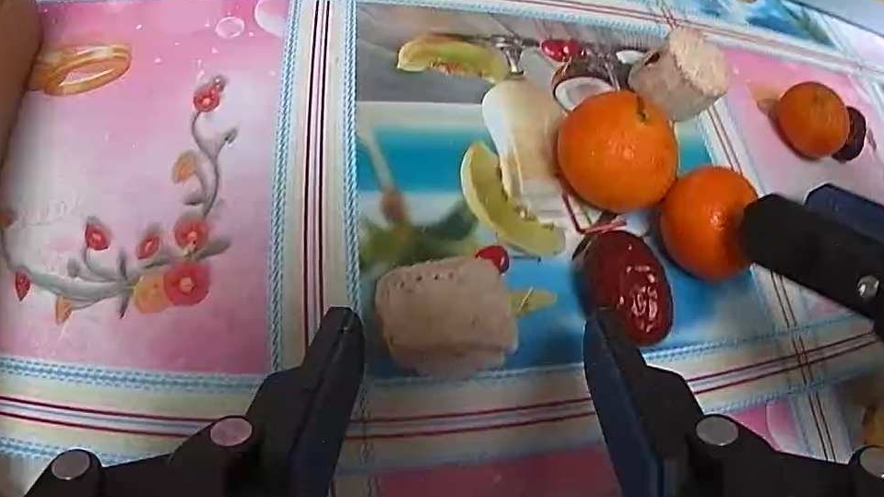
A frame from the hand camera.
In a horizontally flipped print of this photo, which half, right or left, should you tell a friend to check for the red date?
left
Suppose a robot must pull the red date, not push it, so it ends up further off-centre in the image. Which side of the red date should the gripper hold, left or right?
right
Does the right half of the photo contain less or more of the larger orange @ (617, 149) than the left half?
more
